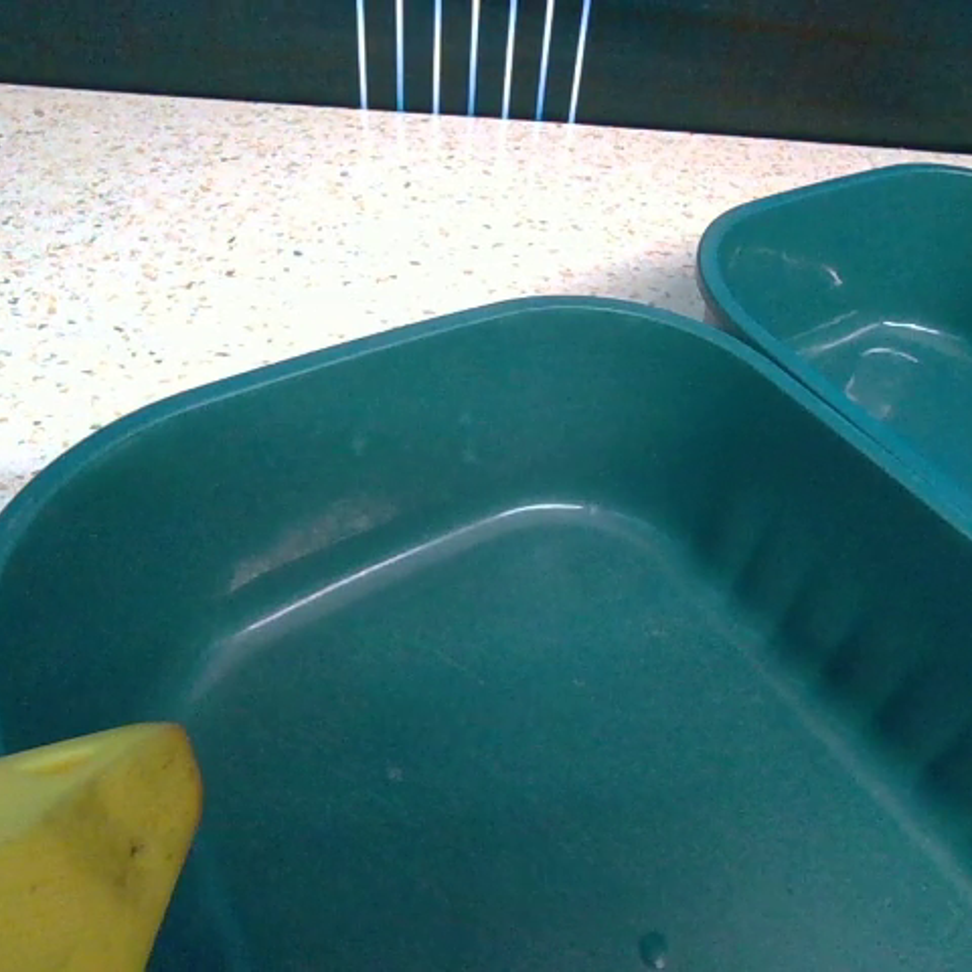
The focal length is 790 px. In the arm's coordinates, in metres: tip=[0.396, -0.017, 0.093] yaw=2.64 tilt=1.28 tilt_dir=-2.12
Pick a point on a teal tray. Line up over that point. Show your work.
Teal tray: at (333, 369)
Where the gripper would land: (521, 959)
Offset right in the image: about -0.051 m
Offset up in the image: about 0.089 m
Image right, in the arm's axes = (cos(yaw), sin(yaw)) = (cos(2.64), sin(2.64)) = (-0.877, 0.481)
Image up, in the arm's axes = (-sin(yaw), cos(yaw)) = (-0.481, -0.877)
Move = offset right * image right + offset up * image up = -0.051 * (-0.877, 0.481) + 0.089 * (-0.481, -0.877) = (0.002, -0.103) m
New position = tip + move = (0.396, -0.017) + (0.002, -0.103) = (0.398, -0.120) m
Length of the move = sqrt(0.002^2 + (-0.103)^2) = 0.103 m
Already lined up (within 0.02 m)? 0.103 >= 0.02, so no
